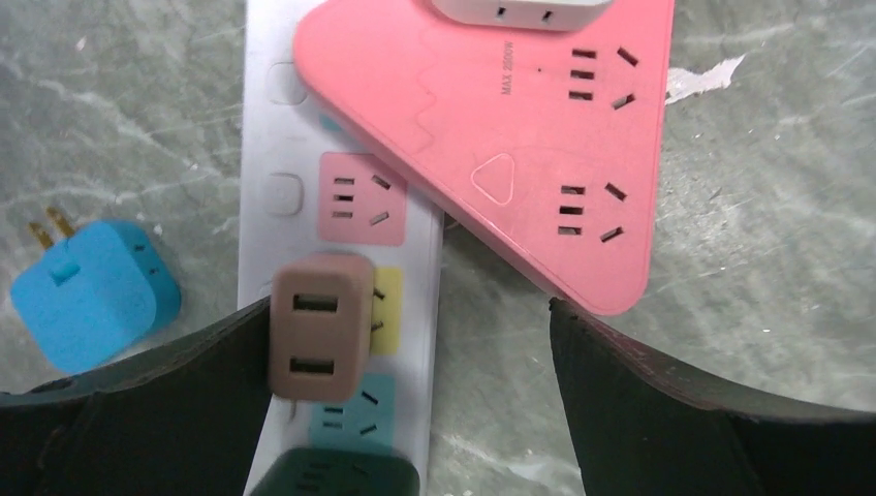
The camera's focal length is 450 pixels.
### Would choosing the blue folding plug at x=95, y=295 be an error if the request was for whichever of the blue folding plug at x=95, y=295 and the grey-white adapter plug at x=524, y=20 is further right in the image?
yes

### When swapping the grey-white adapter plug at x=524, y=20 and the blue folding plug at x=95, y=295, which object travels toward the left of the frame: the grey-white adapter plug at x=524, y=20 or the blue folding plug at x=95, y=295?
the grey-white adapter plug

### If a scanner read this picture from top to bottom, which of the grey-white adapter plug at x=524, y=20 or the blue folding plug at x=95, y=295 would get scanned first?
the grey-white adapter plug

